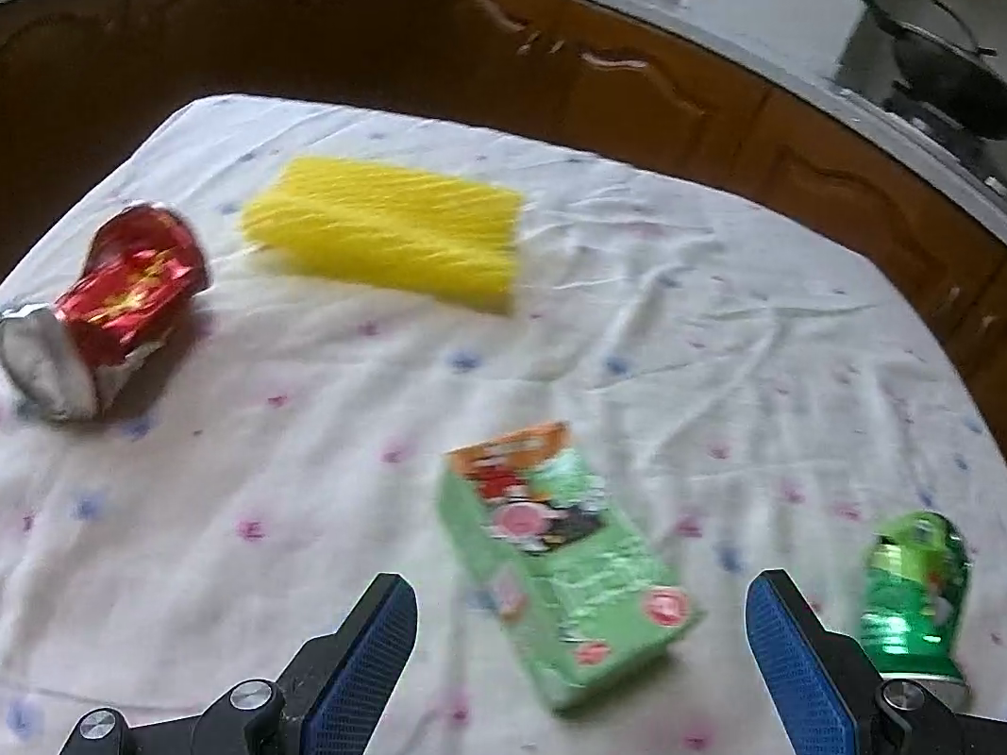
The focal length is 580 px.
To swap the places of the crushed red can at (100,315) and the wok, which way in the image must the crushed red can at (100,315) move, right or left? Return JSON. -> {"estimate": "right"}
A lid slides in horizontally and hides the wok only after hiding the yellow ribbed sponge. From which side of the image does it enter: right or left? Return JSON. -> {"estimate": "left"}
For a grab at the centre of this view, which way would the grab be too far relative to the crushed red can at (100,315), left or right? Return JSON. -> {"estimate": "right"}
Suppose the wrist-camera picture is spun 180 degrees. Of the crushed green can at (912,596) or the yellow ribbed sponge, which ends up closer to the image's bottom? Return JSON. -> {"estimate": "the yellow ribbed sponge"}
